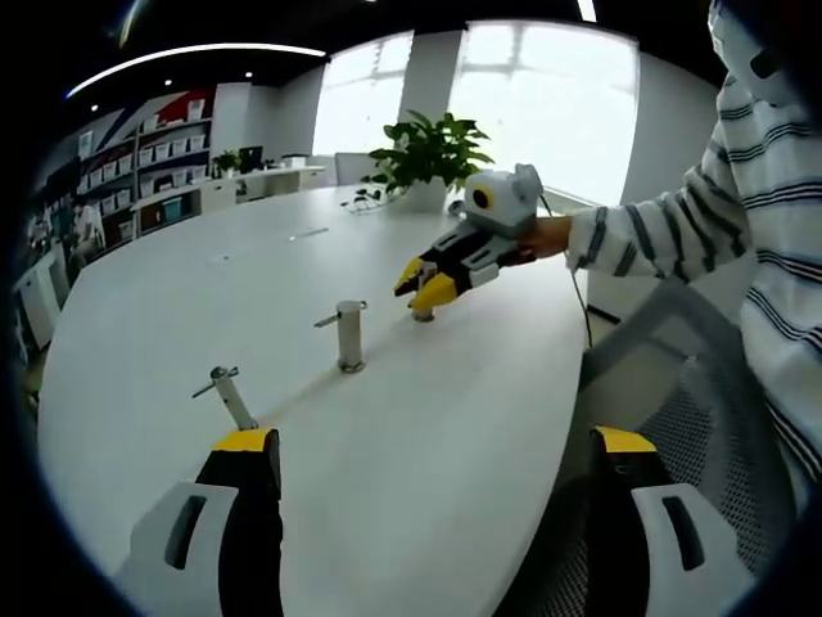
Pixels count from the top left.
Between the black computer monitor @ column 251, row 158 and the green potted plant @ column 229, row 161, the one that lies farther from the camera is the black computer monitor.
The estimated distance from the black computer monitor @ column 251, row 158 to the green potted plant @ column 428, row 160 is 127.7 inches.
